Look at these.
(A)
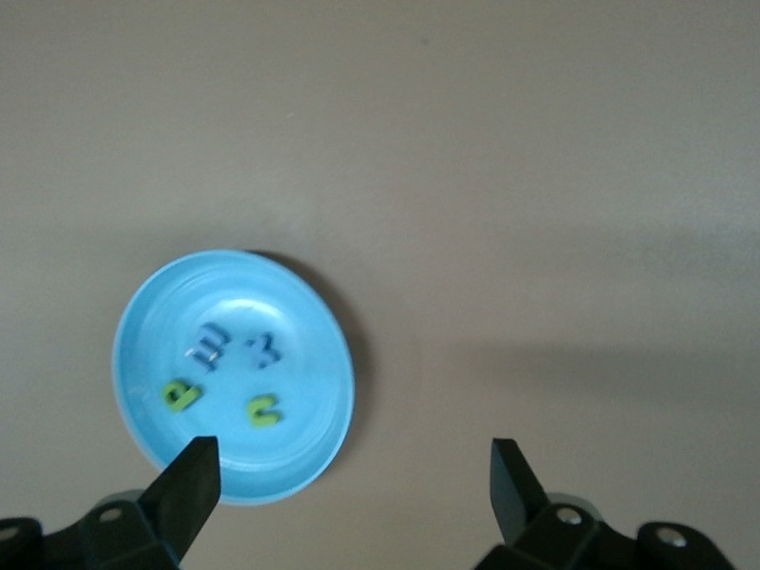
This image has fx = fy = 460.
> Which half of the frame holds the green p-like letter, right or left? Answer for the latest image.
left
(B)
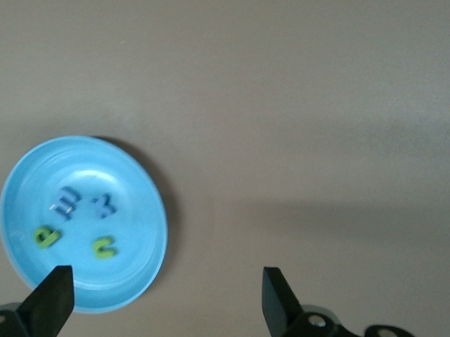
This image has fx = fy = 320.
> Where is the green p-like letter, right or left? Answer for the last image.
left
